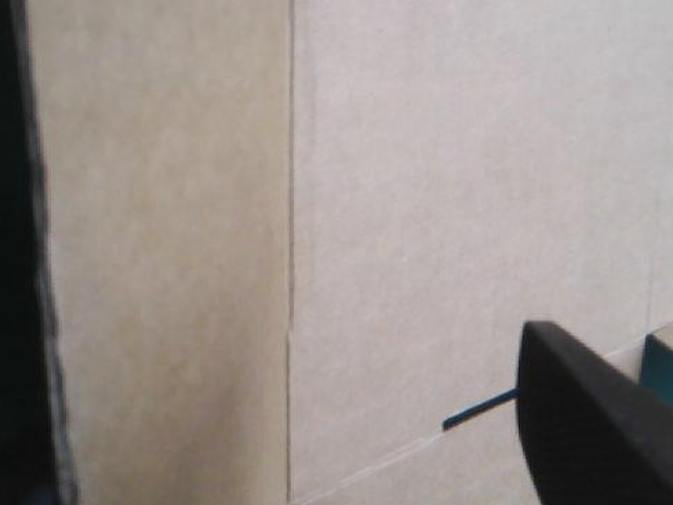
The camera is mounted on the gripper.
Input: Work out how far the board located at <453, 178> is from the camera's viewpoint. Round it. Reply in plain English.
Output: The distance between the lens and the board located at <453, 178> is 21 cm.
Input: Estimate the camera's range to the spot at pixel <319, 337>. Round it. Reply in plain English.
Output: From where the picture was taken, the spot at pixel <319, 337> is about 19 cm away.
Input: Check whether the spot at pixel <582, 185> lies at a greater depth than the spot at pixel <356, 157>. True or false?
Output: True.
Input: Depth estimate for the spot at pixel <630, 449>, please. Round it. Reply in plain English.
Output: From the lens, the spot at pixel <630, 449> is about 8 cm away.
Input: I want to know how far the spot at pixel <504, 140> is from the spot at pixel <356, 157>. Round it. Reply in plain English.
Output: In the real scene, the spot at pixel <504, 140> and the spot at pixel <356, 157> are separated by 6 cm, point to point.
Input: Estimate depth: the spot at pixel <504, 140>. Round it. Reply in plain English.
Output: The distance between the lens and the spot at pixel <504, 140> is 22 cm.
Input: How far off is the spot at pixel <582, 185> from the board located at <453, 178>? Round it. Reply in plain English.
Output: The distance separating the board located at <453, 178> and the spot at pixel <582, 185> is roughly 7 cm.
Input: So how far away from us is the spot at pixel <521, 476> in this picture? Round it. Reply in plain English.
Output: The z-distance from the camera to the spot at pixel <521, 476> is 27 cm.
